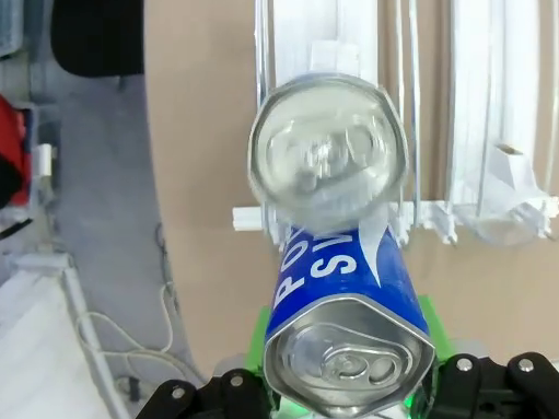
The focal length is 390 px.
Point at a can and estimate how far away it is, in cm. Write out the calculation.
Location: (348, 346)
Edges: (266, 333), (418, 303)
Size in the image = sqrt((418 - 266)^2 + (333 - 303)^2) = 155 px
Real size: about 4.6 cm
Depth = focal length * real size / size in the image = 390 * 4.6 / 155 = 11.6 cm
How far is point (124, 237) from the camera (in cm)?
121.9
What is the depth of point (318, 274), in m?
0.120
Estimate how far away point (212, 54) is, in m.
0.236
